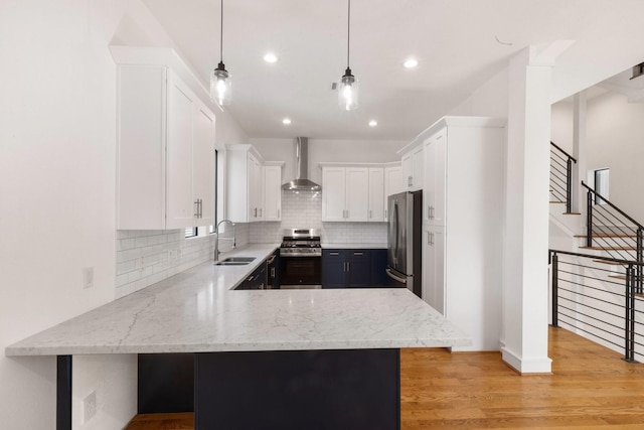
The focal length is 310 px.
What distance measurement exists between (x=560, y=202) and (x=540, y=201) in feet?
10.1

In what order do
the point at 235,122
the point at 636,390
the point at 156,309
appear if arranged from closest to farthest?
the point at 156,309 < the point at 636,390 < the point at 235,122

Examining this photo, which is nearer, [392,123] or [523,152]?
[523,152]

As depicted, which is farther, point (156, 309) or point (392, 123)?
point (392, 123)

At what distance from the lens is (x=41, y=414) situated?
1.39m

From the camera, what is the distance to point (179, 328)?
1440 mm

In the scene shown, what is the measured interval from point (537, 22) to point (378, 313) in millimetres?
2488

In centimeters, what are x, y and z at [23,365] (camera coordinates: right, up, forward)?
(-125, -63, 130)

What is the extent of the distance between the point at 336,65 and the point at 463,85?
151cm

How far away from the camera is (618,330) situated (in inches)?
201

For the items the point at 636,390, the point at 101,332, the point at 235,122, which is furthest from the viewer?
the point at 235,122

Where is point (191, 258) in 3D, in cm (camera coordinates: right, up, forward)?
(-132, -44, 315)

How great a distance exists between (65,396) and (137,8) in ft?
7.52

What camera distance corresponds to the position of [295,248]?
5.34 m

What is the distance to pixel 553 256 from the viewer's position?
4102 millimetres

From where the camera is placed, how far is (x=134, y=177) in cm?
194

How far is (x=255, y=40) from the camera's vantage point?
260 cm

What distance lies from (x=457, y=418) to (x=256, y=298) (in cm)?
165

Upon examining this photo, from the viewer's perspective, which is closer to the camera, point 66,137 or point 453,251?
point 66,137

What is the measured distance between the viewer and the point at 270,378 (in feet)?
4.84

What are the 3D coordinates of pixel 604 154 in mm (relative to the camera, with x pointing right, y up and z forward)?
(5541, 1185, 6117)

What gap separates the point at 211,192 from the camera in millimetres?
2752

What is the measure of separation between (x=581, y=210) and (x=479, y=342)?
3.56m
